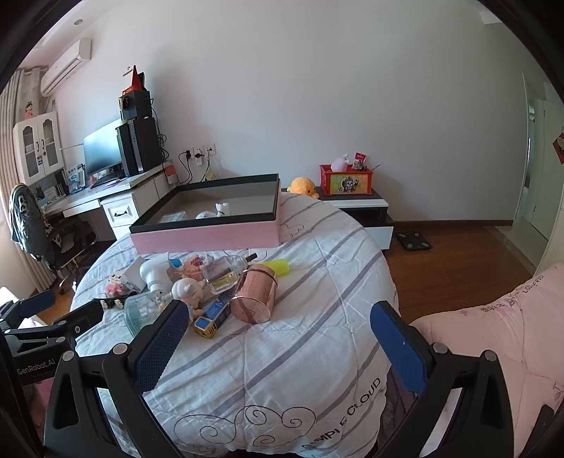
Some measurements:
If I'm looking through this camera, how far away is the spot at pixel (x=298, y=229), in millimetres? 387 mm.
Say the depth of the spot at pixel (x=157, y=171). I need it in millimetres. 1267 mm.
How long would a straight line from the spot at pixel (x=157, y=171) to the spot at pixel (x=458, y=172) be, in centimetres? 250.1 cm.
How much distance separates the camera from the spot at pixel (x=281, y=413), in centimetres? 13.9 cm.
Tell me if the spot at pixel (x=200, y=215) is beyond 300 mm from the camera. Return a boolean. True
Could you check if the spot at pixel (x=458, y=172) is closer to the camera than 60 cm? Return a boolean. False
